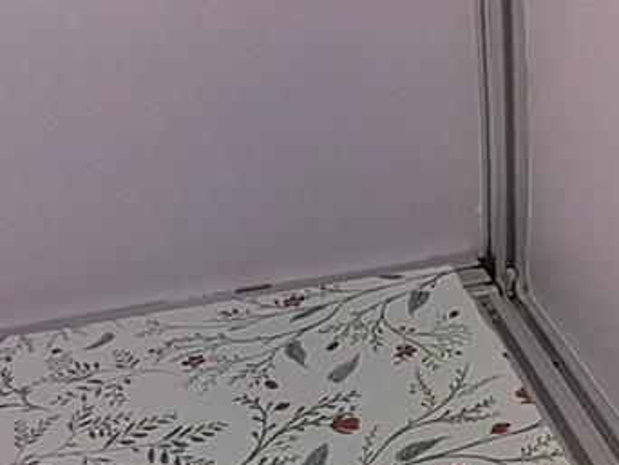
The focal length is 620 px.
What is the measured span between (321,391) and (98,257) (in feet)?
0.784

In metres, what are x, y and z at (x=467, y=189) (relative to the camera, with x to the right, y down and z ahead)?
(0.131, -0.037, 0.504)

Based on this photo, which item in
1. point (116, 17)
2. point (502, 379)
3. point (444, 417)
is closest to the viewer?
point (444, 417)

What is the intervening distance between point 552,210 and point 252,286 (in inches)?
9.80

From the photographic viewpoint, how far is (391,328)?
41.4cm

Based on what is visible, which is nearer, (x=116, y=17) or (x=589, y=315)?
(x=589, y=315)

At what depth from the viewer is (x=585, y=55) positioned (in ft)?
1.110

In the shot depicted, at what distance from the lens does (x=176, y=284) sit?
0.512 metres

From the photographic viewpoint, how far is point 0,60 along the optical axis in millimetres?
431

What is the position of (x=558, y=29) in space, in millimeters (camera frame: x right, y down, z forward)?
(159, -137, 370)

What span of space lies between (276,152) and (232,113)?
0.046 metres

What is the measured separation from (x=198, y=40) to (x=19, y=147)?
6.51 inches

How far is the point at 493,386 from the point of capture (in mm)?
341

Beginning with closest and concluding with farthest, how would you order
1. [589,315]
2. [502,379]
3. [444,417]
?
[444,417], [502,379], [589,315]

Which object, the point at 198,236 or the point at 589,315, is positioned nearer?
the point at 589,315

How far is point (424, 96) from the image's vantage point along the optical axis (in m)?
0.473

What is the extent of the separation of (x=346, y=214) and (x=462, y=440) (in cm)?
23.8

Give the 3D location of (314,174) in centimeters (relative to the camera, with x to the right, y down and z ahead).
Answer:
(0.3, -4.6, 48.8)

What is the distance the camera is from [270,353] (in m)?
0.408

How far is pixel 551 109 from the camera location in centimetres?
40.3

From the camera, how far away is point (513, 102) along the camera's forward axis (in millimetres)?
454

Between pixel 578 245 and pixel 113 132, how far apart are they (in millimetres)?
349

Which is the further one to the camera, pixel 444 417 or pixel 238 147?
pixel 238 147
